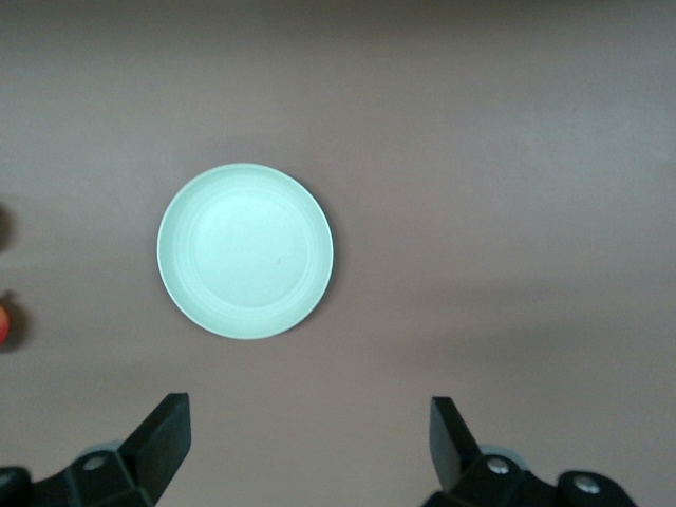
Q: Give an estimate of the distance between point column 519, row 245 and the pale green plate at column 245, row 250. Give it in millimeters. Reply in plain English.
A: The real-world distance between point column 519, row 245 and the pale green plate at column 245, row 250 is approximately 370 mm.
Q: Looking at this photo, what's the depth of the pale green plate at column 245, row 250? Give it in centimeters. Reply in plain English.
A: Relative to the camera, the pale green plate at column 245, row 250 sits at a depth of 54.5 cm.
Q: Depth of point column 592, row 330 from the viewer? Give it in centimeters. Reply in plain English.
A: Point column 592, row 330 is at a depth of 56.6 cm.
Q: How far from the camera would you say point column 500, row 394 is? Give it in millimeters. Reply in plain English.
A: Looking through the camera, point column 500, row 394 is about 573 mm away.
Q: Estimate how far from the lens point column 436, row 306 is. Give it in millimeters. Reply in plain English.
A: The z-distance from the camera to point column 436, row 306 is 561 mm.
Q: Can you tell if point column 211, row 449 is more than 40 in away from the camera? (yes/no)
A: No.
